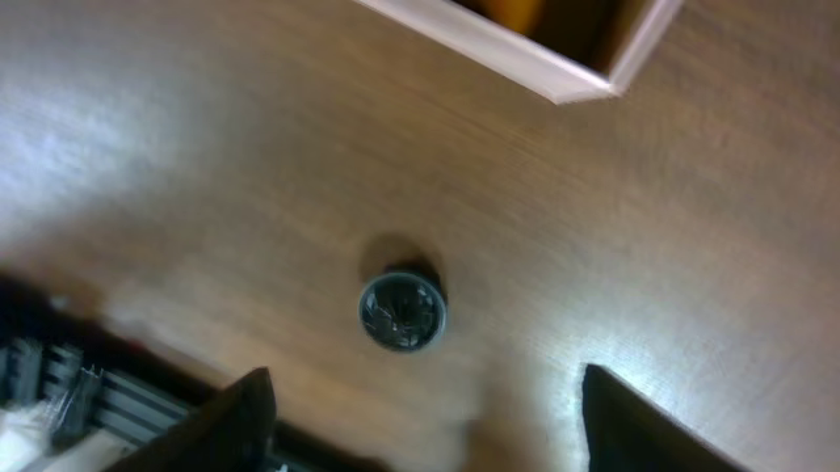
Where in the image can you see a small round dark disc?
[403, 311]
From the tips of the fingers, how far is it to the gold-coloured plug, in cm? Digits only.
Not in frame.
